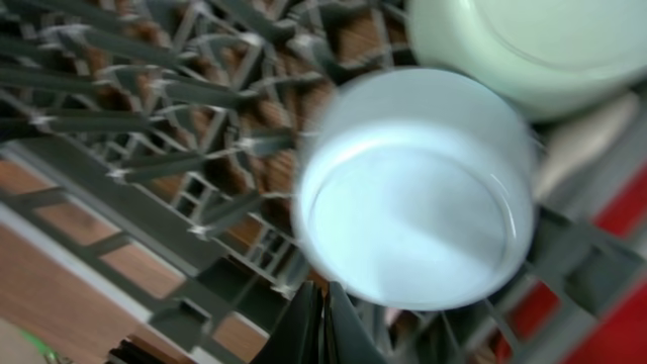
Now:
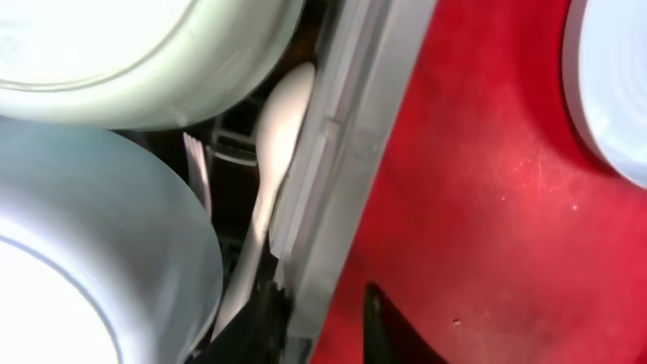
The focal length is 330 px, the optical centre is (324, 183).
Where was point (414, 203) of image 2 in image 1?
out of view
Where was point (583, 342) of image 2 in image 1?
out of view
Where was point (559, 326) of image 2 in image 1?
out of view
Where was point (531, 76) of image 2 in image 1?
out of view
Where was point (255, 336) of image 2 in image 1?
on the gripper
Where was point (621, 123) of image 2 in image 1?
out of view
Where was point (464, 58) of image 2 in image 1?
out of view
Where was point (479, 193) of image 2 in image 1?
out of view
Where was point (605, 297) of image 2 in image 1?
out of view
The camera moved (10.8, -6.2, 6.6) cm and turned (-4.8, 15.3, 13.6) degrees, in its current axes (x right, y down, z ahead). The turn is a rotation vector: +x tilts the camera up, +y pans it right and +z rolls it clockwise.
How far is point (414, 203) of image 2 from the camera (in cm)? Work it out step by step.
Match in image 1: out of view, so can't triangulate
Estimated depth ≈ 18.9 cm
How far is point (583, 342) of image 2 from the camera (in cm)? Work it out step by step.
Match in image 1: out of view, so can't triangulate
Estimated depth ≈ 23.4 cm
